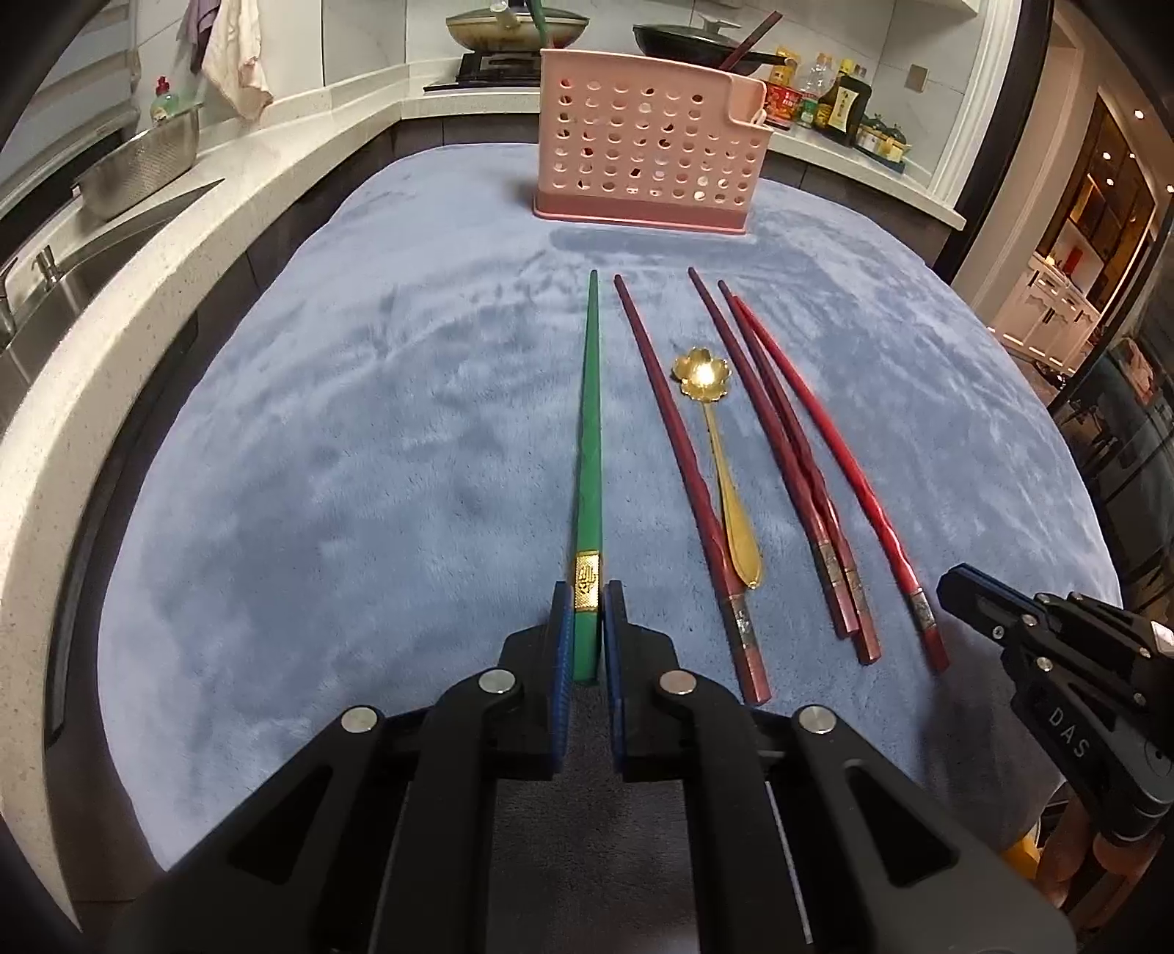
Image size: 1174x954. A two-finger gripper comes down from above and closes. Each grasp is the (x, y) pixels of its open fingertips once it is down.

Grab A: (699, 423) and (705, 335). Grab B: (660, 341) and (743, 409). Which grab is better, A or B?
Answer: A

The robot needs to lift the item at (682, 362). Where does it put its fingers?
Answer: [[696, 413], [705, 341]]

